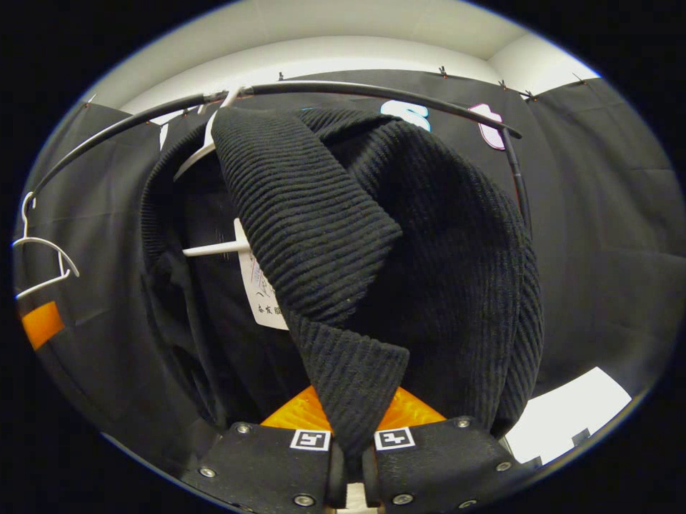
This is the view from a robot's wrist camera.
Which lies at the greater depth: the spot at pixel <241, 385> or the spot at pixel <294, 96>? The spot at pixel <294, 96>
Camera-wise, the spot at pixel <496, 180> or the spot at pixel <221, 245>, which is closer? The spot at pixel <221, 245>
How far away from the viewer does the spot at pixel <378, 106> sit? 0.771 metres
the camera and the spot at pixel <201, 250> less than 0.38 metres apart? Yes
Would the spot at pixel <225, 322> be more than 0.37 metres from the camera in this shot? No
